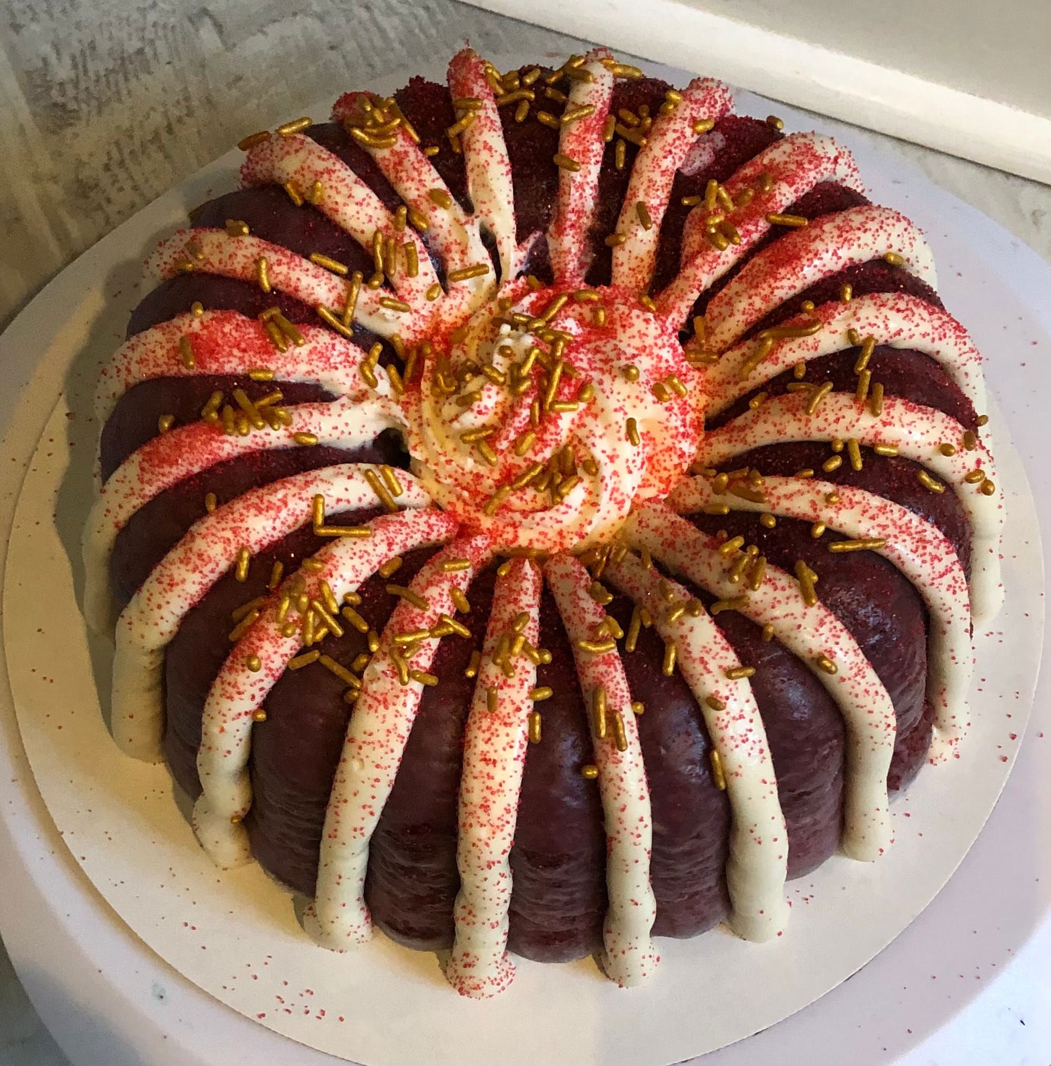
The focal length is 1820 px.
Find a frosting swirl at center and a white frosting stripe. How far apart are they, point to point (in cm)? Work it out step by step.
Frosting swirl at center: pixel (555, 414), depth ≈ 47.1 cm
White frosting stripe: pixel (494, 792), depth ≈ 43.9 cm
Gap across the image ≈ 9.4 cm
Depth gap = 47.1 - 43.9 = 3.2 cm
Straight-line distance = √(gap across the image² + depth gap²) = √(9.4² + 3.2²) = 9.9 cm
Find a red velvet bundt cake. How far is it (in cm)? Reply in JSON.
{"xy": [539, 516], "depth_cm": 47.0}
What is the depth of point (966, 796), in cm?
50.8
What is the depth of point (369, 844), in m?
0.463
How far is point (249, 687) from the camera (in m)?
0.450
